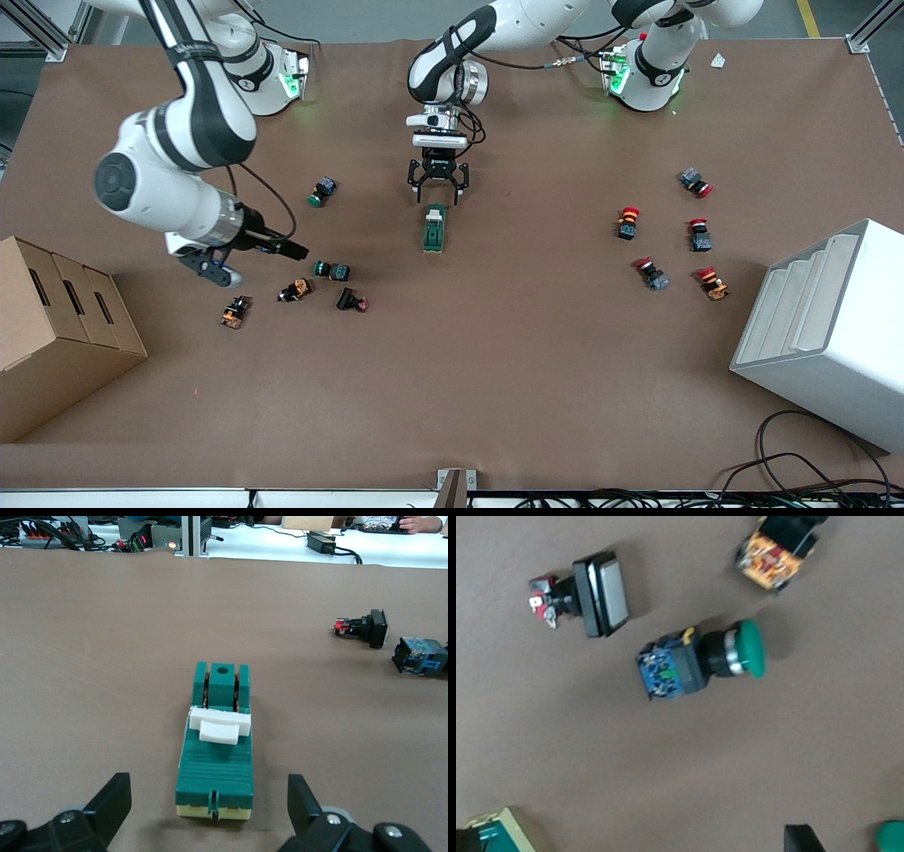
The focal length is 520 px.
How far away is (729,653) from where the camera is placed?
318 millimetres

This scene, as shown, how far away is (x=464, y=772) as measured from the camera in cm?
43.0

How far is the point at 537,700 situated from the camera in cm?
38.9

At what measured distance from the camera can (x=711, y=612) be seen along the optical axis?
339 mm

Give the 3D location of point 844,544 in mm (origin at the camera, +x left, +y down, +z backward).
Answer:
(-100, -85, -308)

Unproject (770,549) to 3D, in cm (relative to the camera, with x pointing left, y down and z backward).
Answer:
(-5.2, -7.7, -29.1)

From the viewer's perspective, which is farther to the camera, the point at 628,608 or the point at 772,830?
the point at 772,830

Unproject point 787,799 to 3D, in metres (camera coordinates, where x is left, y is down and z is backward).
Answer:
(-0.080, 0.085, -0.390)

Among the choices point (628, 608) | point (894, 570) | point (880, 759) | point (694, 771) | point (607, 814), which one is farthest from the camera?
point (607, 814)

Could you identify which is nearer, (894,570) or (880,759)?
(894,570)

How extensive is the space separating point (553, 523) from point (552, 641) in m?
0.084

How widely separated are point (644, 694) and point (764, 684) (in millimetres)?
86

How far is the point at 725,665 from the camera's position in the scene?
0.323 metres

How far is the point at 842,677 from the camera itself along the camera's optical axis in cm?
34.3

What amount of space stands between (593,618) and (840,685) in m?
0.169

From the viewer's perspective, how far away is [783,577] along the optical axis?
298mm

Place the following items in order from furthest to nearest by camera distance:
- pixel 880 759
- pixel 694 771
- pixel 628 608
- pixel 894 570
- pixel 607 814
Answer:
pixel 607 814
pixel 694 771
pixel 880 759
pixel 628 608
pixel 894 570

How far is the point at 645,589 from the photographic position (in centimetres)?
34.0

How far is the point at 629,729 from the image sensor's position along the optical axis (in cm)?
38.6

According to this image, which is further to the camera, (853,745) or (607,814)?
(607,814)

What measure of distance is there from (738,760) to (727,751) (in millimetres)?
11

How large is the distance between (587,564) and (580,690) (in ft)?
0.349
